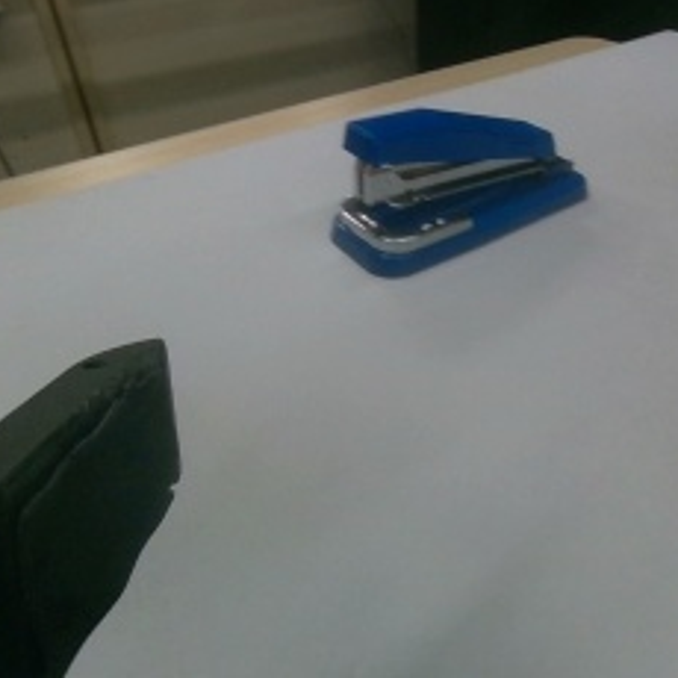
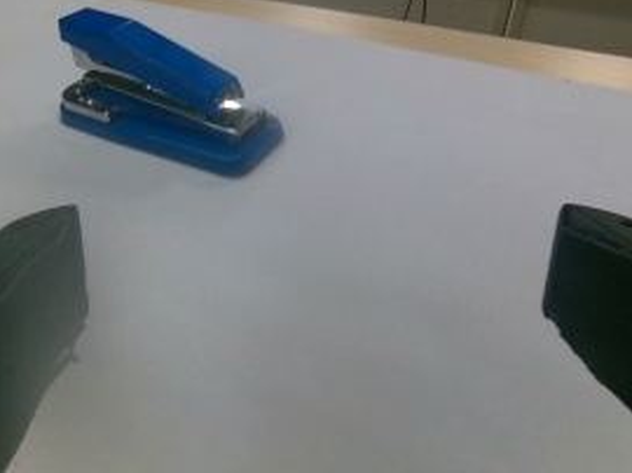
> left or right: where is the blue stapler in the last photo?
left
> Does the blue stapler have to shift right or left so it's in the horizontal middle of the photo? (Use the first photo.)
left
